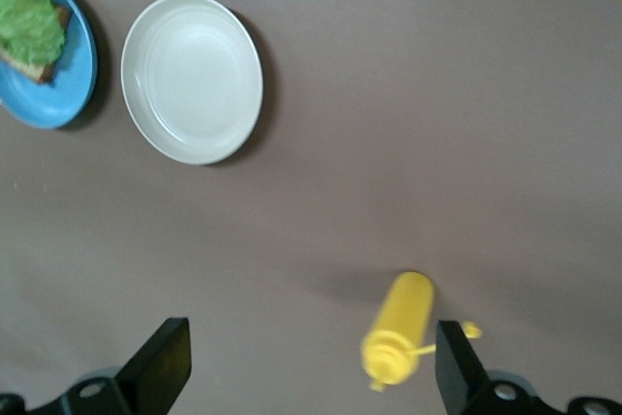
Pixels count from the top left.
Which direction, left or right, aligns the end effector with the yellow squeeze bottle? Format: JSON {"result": "right"}
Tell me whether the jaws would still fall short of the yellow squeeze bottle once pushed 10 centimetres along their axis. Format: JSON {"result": true}
